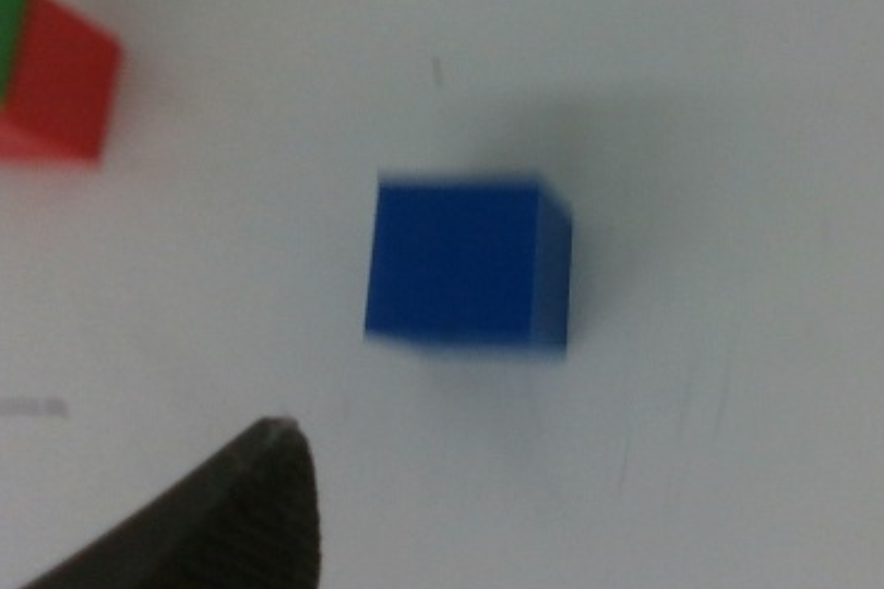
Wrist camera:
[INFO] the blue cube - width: 63 mm
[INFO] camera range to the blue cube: 308 mm
